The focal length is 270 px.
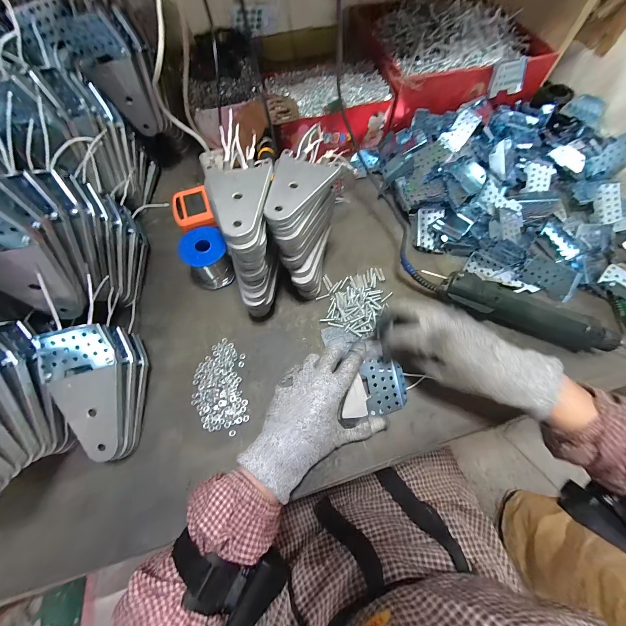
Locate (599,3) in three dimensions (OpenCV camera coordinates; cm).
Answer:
(44.3, -47.8, 42.4)

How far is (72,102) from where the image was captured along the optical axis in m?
0.328

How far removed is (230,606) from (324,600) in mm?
176

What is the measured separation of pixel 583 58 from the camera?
479 mm

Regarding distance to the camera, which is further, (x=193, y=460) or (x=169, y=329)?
(x=169, y=329)

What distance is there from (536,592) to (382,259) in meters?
1.049

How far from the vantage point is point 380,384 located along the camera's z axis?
0.331 meters

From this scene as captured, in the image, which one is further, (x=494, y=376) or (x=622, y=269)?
(x=622, y=269)

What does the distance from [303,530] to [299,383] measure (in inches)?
12.32

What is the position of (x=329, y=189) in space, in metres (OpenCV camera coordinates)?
(0.020, -0.147, 0.329)

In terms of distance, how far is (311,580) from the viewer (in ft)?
1.187

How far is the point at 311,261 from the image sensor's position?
1.139 ft

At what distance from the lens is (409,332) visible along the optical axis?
0.925 ft

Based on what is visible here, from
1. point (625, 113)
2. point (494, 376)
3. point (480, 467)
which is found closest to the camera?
point (494, 376)

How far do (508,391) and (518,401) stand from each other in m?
0.012

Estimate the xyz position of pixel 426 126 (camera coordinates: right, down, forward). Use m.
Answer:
(0.205, -0.336, 0.495)

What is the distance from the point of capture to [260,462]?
0.263 metres

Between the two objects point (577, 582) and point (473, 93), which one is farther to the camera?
point (577, 582)

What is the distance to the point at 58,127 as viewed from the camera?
0.296 m

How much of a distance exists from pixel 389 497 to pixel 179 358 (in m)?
0.411

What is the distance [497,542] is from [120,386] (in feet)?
1.889

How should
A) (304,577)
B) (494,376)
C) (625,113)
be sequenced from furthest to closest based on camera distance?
(625,113) → (304,577) → (494,376)

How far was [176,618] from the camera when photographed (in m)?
0.213
